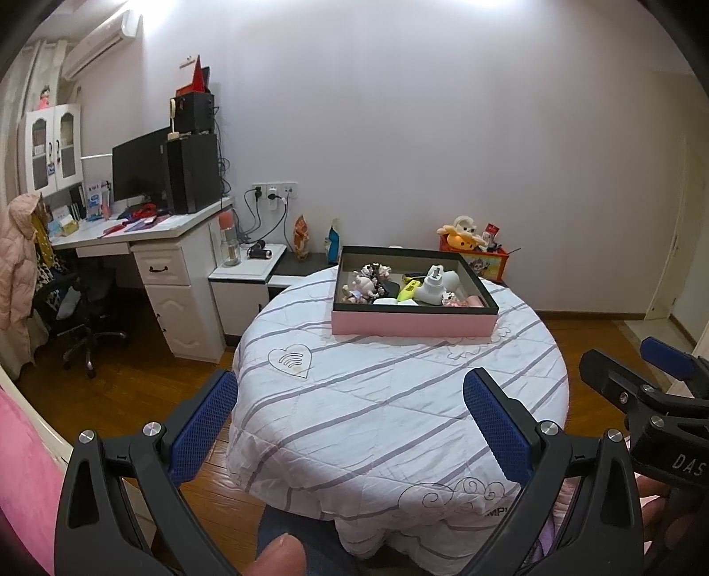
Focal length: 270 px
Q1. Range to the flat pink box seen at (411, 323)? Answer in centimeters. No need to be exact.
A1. 43 cm

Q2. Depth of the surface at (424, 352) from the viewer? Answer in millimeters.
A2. 409 mm

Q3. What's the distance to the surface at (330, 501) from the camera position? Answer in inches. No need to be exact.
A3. 10 in

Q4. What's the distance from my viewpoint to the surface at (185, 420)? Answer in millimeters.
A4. 71 mm

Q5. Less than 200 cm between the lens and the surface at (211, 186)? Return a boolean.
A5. true

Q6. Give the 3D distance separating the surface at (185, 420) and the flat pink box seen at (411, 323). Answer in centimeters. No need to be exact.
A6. 39 cm

